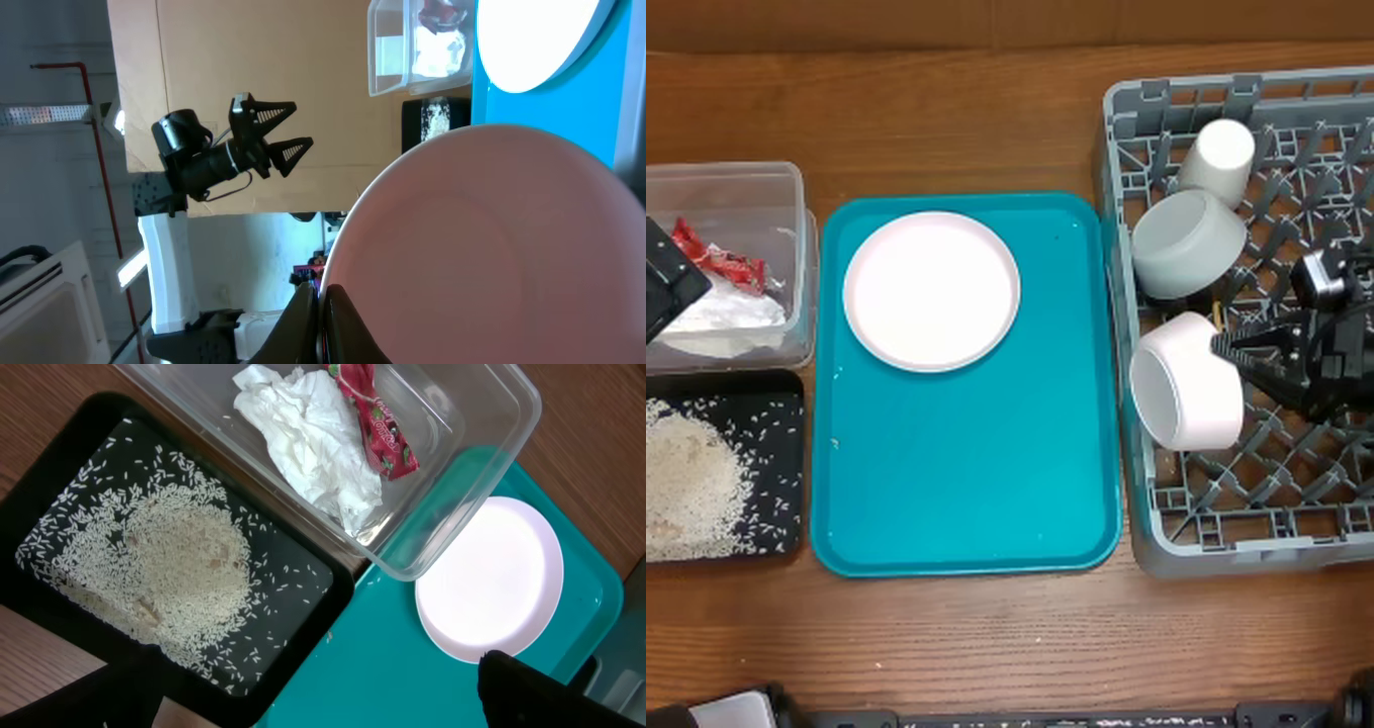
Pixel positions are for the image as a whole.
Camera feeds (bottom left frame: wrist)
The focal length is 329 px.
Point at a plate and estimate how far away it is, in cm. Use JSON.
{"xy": [493, 581], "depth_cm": 37.9}
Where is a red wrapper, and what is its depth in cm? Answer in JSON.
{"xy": [376, 426], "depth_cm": 28.2}
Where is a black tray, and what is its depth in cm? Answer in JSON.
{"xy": [303, 623], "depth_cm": 34.3}
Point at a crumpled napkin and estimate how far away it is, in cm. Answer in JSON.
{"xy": [303, 440], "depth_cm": 29.1}
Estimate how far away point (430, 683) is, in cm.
38.2
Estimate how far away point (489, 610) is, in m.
0.38
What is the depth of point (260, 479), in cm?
31.5
